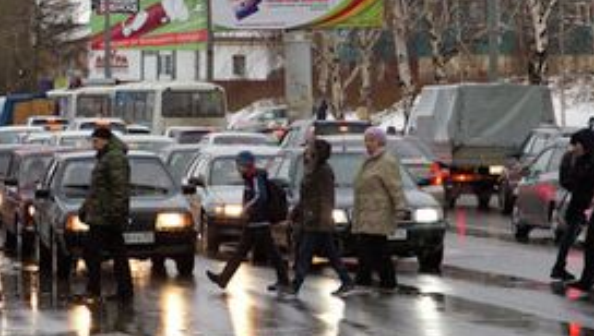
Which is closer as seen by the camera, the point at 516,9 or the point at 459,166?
the point at 459,166

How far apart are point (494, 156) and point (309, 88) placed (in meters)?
25.1

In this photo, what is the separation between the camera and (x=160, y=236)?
25.9 metres

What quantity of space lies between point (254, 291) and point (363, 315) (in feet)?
11.8

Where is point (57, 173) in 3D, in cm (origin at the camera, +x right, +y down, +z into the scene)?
(-300, 7, 2735)

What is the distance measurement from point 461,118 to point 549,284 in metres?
21.3

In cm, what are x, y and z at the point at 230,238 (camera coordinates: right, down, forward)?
(-92, 98, 3037)

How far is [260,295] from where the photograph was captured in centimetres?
2266

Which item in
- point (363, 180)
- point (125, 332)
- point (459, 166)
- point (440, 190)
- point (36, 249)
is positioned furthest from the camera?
point (459, 166)

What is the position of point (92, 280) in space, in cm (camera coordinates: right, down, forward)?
(-214, 118, 2293)

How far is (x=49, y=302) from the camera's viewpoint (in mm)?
22318

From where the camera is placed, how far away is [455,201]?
4601cm

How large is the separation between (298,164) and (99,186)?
23.7 ft

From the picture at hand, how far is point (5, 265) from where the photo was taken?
29.4 meters

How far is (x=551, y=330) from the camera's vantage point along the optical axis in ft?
59.9

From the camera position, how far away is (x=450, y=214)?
4258 cm

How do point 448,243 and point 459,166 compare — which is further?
point 459,166

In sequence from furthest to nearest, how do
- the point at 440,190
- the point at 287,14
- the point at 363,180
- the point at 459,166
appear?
the point at 287,14 > the point at 459,166 > the point at 440,190 > the point at 363,180

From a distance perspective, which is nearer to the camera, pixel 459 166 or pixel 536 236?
pixel 536 236

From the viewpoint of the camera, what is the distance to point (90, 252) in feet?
73.6

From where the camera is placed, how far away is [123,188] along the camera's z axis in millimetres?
22328

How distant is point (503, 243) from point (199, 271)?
6631 mm

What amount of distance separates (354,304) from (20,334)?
13.3ft
